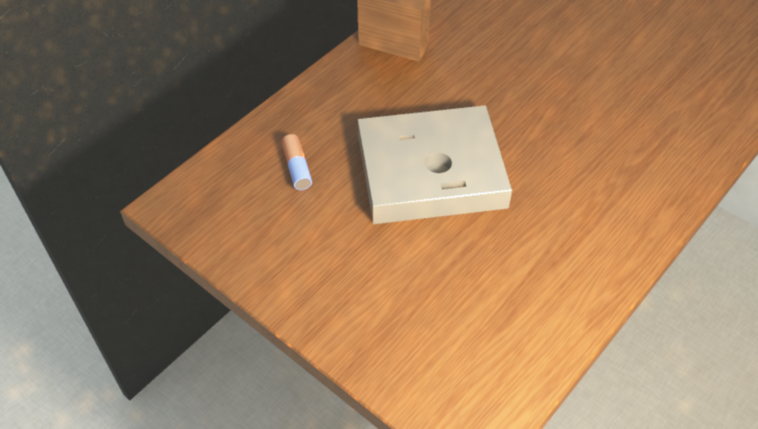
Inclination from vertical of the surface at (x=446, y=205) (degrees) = 0
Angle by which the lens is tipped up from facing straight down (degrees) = 38
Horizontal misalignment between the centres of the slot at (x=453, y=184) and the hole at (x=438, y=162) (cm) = 4
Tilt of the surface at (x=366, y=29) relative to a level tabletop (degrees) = 90
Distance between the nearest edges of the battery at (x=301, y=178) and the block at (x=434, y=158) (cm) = 6
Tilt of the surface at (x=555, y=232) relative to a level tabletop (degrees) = 0
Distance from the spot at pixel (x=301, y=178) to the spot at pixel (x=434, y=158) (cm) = 15
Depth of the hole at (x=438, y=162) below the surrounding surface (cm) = 2
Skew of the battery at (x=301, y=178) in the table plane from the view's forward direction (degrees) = 15
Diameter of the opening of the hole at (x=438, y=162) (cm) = 3
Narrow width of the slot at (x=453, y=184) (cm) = 1
